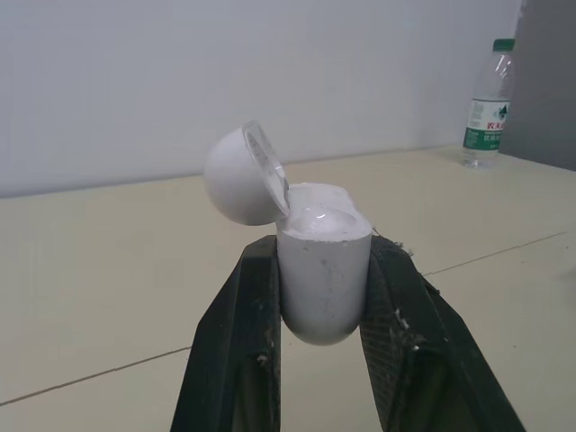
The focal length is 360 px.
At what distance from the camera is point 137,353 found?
0.842ft

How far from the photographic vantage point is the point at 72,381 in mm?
234

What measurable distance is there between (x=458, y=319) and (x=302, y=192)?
0.145 feet

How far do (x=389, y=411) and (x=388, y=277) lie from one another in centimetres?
2.5

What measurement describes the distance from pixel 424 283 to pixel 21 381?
0.917ft

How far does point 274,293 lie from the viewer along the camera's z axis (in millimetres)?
67

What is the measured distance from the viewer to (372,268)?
0.077m

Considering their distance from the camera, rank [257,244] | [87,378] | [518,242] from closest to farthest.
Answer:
[257,244] < [87,378] < [518,242]

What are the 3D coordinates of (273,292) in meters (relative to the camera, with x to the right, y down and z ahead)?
(-0.003, 0.014, 0.067)

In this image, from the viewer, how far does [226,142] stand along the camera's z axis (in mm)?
70

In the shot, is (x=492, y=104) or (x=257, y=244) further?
(x=492, y=104)

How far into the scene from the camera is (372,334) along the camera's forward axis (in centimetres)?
7.5

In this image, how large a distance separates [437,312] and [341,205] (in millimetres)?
31

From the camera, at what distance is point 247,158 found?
69mm

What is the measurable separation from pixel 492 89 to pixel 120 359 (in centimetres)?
70.3

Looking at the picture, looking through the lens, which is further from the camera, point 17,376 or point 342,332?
point 17,376

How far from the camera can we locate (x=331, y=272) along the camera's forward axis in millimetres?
72

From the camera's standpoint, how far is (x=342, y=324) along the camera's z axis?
0.077 meters

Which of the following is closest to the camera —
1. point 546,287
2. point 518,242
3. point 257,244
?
point 257,244

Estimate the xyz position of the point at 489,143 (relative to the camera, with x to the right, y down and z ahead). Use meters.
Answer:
(0.377, -0.138, 0.659)

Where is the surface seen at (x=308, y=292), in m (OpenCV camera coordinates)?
(0.004, 0.016, 0.075)

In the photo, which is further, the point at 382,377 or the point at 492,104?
the point at 492,104

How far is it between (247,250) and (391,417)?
1.73 inches
